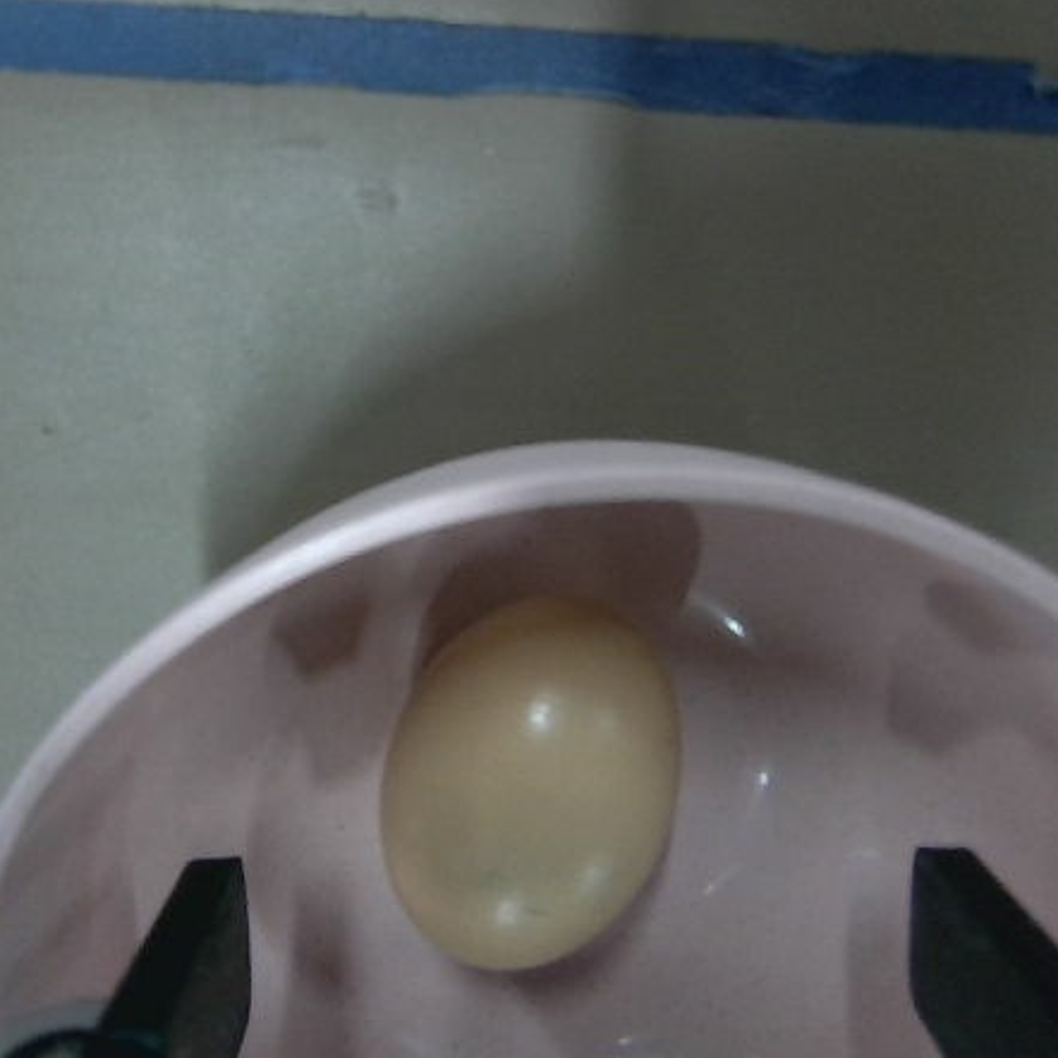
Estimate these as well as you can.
Question: Planning a pinch grasp on the egg: how wide is it?
Answer: 4.3 centimetres

Question: What's the range from the camera to the egg?
Answer: 15.8 centimetres

